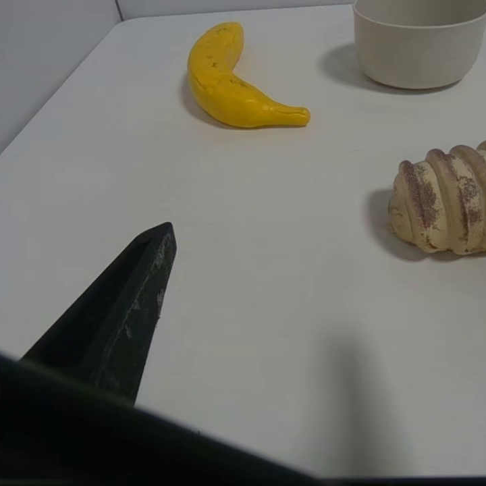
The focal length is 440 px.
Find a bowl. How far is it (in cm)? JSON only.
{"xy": [418, 36], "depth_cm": 32.6}
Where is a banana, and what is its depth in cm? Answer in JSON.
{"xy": [229, 98], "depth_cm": 32.9}
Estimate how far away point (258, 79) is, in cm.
40.8
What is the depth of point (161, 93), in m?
0.40
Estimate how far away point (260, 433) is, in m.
0.18
